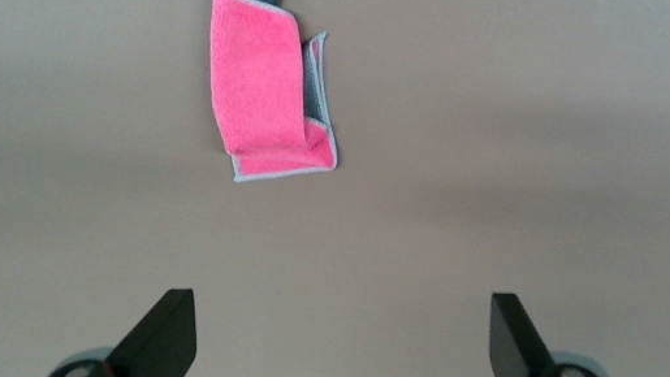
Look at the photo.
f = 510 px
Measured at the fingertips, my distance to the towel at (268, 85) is 32.0 cm.
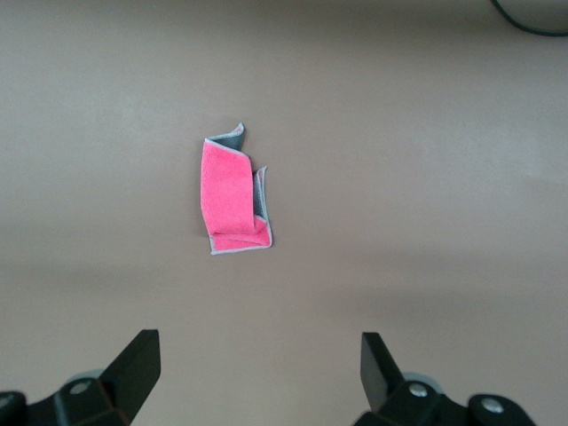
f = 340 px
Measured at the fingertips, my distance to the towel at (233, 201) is 39.2 cm.
